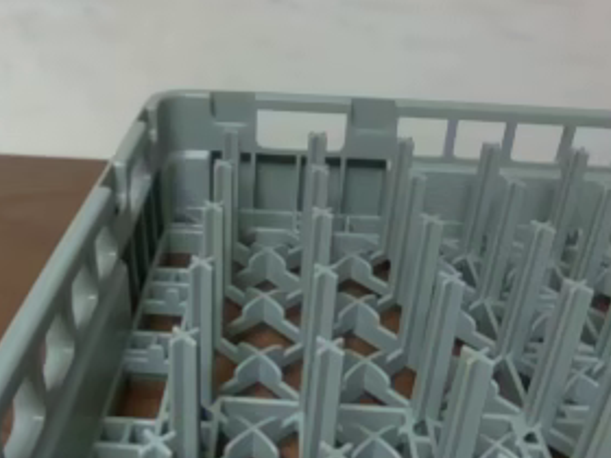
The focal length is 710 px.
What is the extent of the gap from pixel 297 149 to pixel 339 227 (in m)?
0.060

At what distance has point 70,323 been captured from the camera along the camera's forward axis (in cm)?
27.8

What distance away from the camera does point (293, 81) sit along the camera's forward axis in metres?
0.583

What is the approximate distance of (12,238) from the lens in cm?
48.4

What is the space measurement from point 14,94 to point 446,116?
0.358 m

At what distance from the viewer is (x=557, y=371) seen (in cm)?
32.4

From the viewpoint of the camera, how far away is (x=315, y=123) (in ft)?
1.585

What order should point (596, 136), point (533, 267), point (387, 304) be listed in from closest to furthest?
point (533, 267) → point (387, 304) → point (596, 136)

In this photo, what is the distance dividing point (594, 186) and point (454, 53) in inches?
6.51

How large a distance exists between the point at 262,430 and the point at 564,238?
252 mm

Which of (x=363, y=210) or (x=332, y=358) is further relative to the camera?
(x=363, y=210)

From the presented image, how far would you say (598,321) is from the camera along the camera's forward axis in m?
0.408

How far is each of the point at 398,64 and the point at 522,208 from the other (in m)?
0.173

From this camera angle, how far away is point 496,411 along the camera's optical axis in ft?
1.128

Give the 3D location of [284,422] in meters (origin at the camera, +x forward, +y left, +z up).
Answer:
(0.320, 0.010, -0.088)

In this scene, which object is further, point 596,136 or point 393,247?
point 596,136

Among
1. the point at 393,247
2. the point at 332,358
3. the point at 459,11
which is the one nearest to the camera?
the point at 332,358

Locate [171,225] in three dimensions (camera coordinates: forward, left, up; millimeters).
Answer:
(468, 90, 2)

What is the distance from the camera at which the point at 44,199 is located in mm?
543

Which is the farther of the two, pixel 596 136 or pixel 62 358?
pixel 596 136

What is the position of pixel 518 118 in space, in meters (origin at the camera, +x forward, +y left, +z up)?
(0.479, -0.138, 0.071)

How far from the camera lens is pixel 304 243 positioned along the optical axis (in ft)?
1.342

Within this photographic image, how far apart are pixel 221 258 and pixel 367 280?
0.320ft
